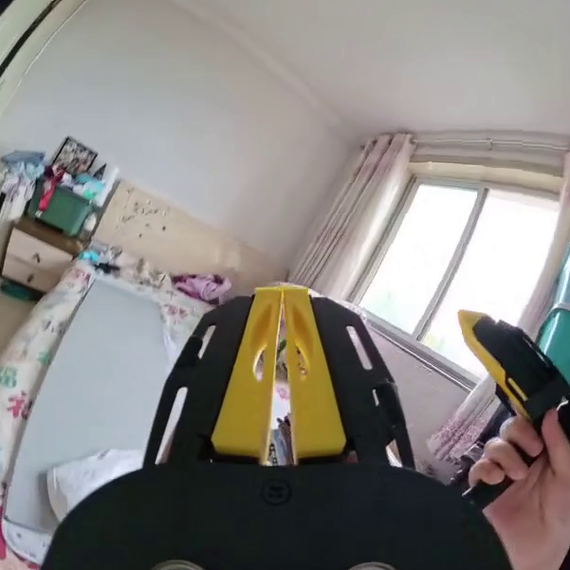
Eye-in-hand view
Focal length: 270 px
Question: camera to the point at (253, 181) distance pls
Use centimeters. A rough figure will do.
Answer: 277 centimeters

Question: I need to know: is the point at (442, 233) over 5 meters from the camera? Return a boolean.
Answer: false

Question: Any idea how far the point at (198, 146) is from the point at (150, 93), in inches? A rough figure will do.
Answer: 29 inches

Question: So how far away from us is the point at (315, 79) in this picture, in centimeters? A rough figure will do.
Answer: 235 centimeters

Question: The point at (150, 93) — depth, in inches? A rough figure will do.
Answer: 76 inches

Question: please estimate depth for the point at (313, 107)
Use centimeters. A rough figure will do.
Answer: 277 centimeters

